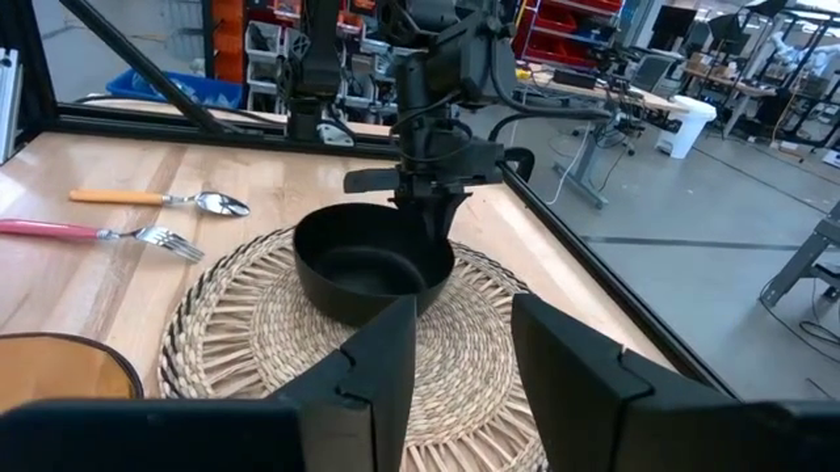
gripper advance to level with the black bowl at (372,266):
34.6 centimetres
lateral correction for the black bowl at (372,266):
left
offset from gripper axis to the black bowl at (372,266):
left 6.9 centimetres, then down 14.5 centimetres
